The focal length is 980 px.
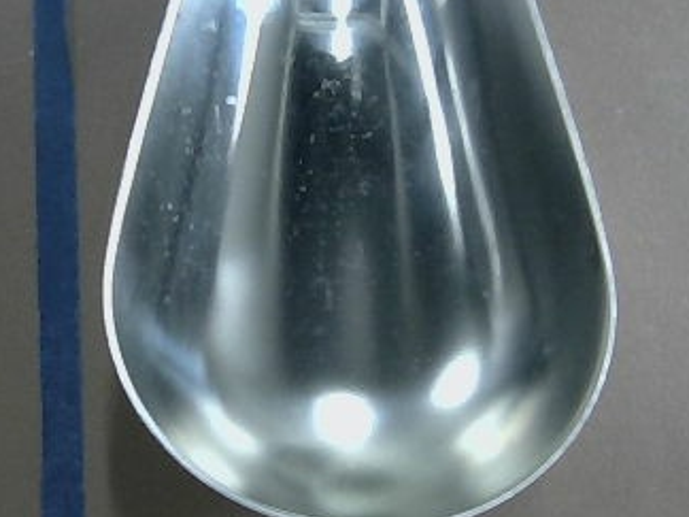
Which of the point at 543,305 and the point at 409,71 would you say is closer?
the point at 543,305

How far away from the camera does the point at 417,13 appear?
241 millimetres

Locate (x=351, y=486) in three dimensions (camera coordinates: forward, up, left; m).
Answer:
(0.200, -0.047, -0.002)

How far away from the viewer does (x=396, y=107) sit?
0.234 metres

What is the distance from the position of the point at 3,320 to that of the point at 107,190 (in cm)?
3.9

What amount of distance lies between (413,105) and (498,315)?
5.4 centimetres

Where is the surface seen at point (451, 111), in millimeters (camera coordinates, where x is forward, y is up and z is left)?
(234, 34, -25)

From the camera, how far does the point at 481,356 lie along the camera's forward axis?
217mm

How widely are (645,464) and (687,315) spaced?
0.121 ft

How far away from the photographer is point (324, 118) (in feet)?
0.766

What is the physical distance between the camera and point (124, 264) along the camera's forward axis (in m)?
0.194

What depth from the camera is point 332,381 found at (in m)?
0.215

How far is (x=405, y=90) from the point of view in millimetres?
235

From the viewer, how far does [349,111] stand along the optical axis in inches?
9.23

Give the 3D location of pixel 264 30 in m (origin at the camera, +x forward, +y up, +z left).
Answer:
(0.235, 0.054, 0.019)

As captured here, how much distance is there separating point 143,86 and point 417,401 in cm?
10.0

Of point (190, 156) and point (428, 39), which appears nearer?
point (190, 156)

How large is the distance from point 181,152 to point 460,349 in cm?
7.5

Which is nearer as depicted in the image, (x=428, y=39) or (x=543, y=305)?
(x=543, y=305)

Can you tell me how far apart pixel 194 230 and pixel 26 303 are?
46mm

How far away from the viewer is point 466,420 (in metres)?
0.210
